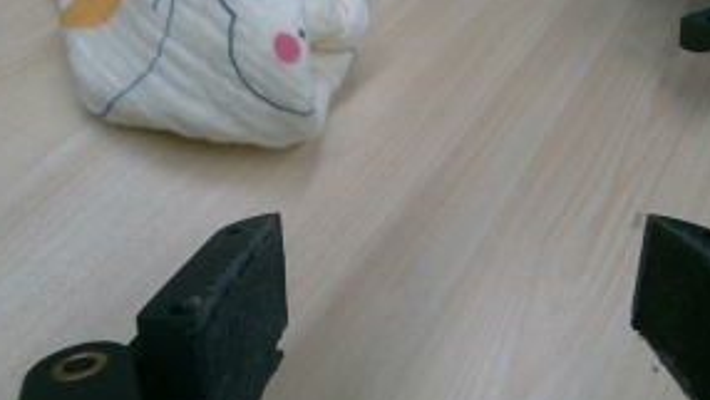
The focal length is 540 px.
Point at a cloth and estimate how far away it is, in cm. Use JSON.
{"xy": [197, 31], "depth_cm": 15.2}
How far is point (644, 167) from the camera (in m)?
0.246
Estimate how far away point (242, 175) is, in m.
0.178
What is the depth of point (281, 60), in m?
0.155
